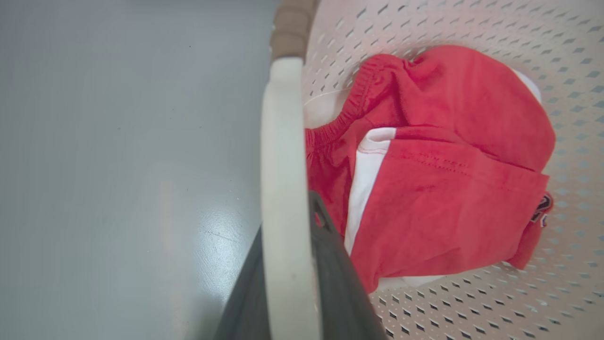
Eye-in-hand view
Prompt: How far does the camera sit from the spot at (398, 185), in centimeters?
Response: Approximately 13.7 cm.

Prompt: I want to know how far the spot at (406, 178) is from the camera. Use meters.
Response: Approximately 0.137 m.

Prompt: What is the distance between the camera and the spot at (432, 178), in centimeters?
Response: Approximately 13.6 cm.

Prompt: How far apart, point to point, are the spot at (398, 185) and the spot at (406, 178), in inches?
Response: Approximately 0.2 in.

